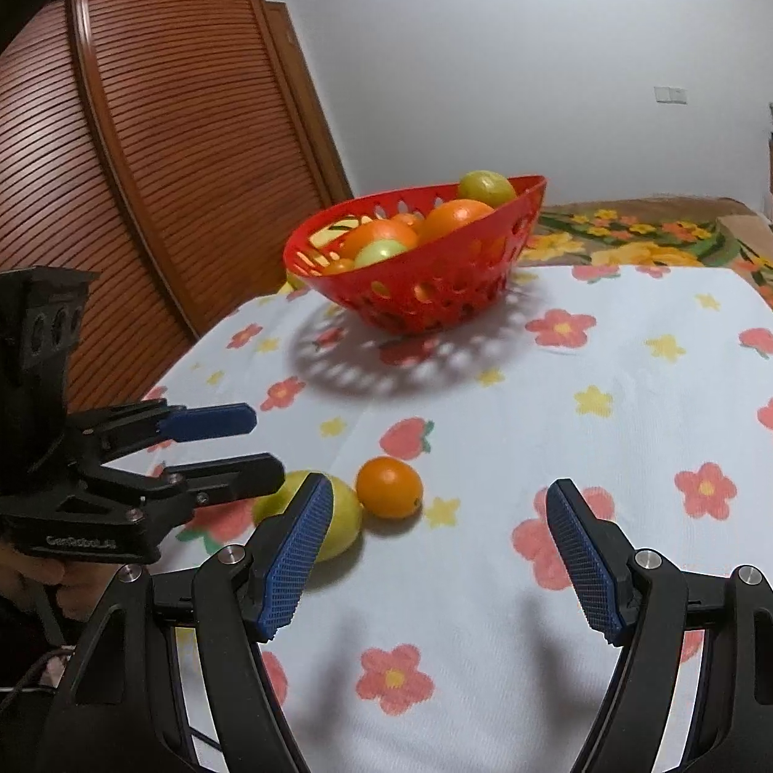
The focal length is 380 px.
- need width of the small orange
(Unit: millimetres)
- Around 34 mm, I'd say.
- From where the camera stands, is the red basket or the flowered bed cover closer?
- It looks like the red basket is nearer.
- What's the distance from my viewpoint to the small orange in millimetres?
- Approximately 177 mm.
